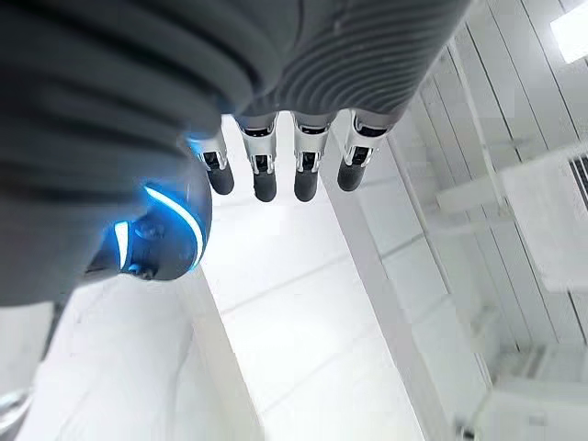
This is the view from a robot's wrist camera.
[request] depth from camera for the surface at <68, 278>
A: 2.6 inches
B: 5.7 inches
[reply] A
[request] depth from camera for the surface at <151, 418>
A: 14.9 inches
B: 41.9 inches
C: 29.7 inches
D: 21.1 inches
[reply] B
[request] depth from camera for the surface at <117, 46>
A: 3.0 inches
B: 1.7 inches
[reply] B
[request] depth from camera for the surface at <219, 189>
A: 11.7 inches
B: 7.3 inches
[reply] B
